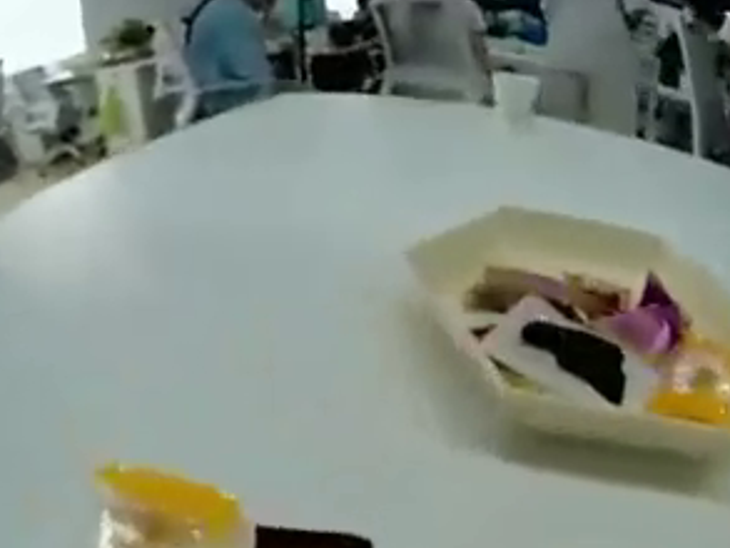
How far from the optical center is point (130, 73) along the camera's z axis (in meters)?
3.24

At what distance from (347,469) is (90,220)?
0.37m

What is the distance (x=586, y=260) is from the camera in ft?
1.07

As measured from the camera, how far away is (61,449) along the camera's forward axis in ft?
0.63

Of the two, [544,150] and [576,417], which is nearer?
[576,417]

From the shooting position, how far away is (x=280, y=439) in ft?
0.66

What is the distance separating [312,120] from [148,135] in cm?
311.0

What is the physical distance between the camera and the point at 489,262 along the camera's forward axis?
31.7cm

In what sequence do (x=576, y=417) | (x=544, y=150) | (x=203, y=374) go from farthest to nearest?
1. (x=544, y=150)
2. (x=203, y=374)
3. (x=576, y=417)

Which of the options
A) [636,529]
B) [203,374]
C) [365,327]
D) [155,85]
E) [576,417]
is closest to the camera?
[636,529]

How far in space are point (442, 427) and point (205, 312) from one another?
0.15 m

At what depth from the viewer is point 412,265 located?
0.28 metres

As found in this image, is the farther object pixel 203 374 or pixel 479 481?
pixel 203 374

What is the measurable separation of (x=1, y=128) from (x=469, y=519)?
240.3 centimetres

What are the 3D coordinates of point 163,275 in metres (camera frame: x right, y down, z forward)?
(-0.131, -0.003, 0.329)

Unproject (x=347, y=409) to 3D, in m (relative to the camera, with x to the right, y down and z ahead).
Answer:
(-0.007, 0.058, 0.218)

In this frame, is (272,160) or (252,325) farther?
(272,160)

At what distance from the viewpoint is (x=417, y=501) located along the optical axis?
0.575 feet

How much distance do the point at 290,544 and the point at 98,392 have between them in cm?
13.6

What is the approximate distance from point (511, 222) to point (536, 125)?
0.53 meters

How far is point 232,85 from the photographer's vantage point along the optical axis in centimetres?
205.0

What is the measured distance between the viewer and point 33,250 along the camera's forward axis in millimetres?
386

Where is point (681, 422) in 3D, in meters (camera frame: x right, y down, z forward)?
(0.127, 0.051, 0.176)
